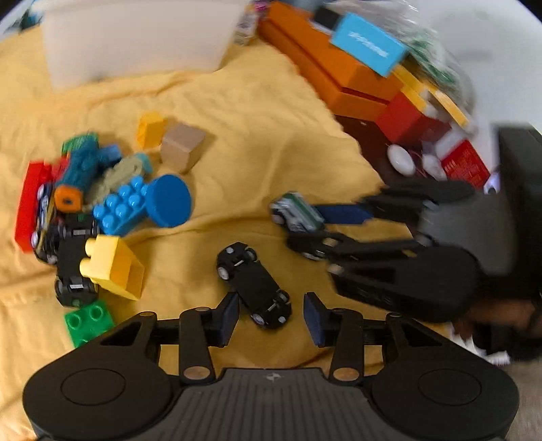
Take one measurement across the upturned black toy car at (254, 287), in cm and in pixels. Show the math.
Actual size: about 6.5 cm
Opposite edges: (224, 248), (283, 324)
Size in the image = sqrt((283 - 224)^2 + (324 - 248)^2) = 96 px
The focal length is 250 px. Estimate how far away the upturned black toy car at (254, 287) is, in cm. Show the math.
Depth = focal length * actual size / size in the image = 250 * 6.5 / 96 = 16.9 cm
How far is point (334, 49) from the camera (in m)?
0.29
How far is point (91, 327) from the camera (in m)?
0.11
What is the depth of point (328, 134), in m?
0.29
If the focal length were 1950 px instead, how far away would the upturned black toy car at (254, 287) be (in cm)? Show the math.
Depth = focal length * actual size / size in the image = 1950 * 6.5 / 96 = 132.0 cm
